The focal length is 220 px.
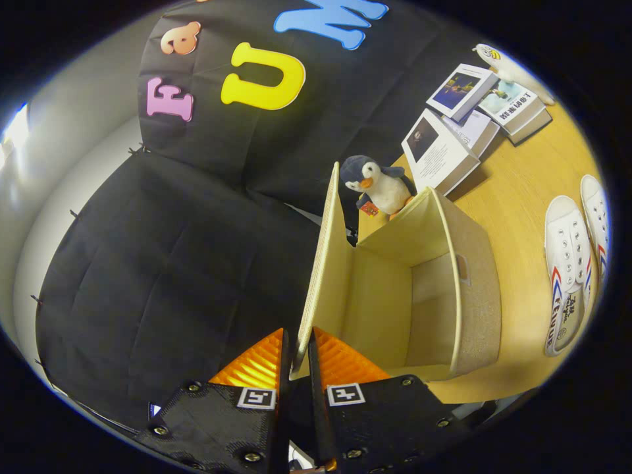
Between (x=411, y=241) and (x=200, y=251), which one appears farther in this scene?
(x=200, y=251)

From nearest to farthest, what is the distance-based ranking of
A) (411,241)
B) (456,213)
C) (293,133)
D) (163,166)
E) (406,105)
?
(456,213)
(411,241)
(406,105)
(293,133)
(163,166)

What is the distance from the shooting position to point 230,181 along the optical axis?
105.5 centimetres

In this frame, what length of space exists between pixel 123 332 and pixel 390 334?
896 mm

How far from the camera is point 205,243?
83.9cm

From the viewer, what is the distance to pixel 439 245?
346 mm

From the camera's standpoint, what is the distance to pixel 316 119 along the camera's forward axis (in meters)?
0.708

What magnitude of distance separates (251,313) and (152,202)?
75.4 cm

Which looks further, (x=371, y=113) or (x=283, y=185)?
(x=283, y=185)

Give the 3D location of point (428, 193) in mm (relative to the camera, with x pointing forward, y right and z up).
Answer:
(262, 154, 69)

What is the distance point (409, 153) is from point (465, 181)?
196 millimetres

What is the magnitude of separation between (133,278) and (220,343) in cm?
46.4

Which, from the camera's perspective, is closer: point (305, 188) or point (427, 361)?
point (427, 361)

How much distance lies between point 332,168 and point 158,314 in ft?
3.271

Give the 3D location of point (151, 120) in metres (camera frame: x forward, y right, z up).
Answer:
(0.708, -0.825, 0.718)

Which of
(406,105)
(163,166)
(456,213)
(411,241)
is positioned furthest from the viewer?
(163,166)

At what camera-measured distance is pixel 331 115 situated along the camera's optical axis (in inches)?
26.87

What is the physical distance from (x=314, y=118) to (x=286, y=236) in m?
0.631

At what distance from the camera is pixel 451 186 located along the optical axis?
0.361 meters

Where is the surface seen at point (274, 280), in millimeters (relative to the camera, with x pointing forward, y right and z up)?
(919, -182, -217)

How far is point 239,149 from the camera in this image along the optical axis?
0.881m

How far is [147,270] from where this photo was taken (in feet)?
2.176

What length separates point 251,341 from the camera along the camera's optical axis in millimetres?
727
